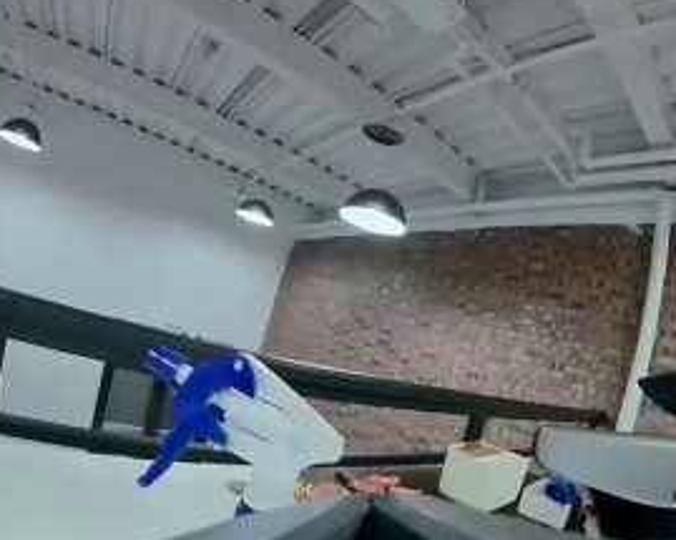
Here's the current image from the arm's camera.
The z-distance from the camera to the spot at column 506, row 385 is 2948 millimetres.
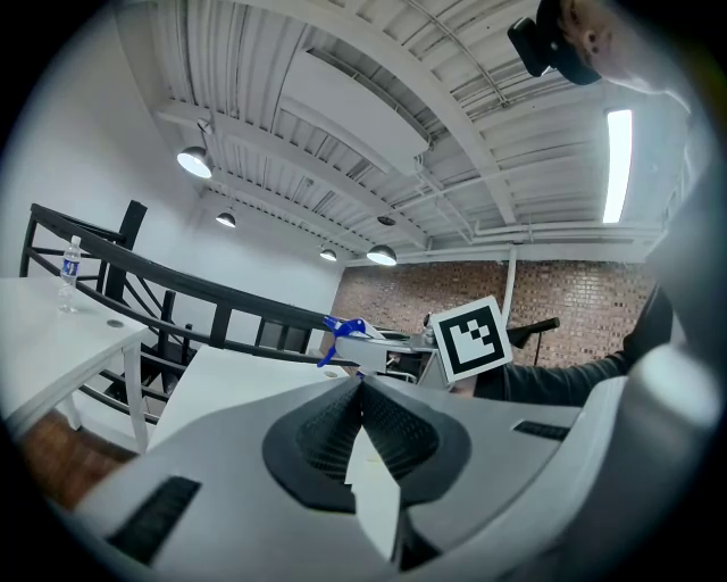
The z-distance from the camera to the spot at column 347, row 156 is 2111 millimetres.
